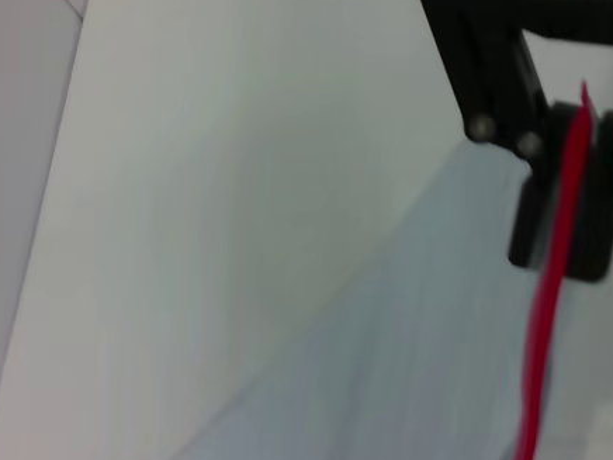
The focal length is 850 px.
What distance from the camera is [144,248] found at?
0.465m

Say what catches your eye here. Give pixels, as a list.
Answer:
- strip (534, 373)

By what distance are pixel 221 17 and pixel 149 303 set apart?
0.206m

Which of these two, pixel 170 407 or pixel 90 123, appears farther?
pixel 90 123

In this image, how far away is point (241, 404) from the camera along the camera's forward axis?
38.2 centimetres

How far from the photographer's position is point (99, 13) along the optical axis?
2.025ft

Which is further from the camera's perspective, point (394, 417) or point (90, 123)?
point (90, 123)

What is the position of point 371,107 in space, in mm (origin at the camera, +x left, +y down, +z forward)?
(-34, -63, 446)

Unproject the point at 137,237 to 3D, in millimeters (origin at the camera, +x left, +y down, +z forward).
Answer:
(94, 4, 472)

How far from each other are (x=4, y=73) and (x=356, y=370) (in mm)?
306

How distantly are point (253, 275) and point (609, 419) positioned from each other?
177 millimetres

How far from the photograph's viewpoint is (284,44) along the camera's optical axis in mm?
505

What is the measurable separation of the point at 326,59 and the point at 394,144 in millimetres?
83

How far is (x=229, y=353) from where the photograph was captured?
40.0 centimetres

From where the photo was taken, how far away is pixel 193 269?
44.0 centimetres

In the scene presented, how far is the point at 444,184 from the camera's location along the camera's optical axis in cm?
39.7

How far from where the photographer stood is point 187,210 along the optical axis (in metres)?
0.465
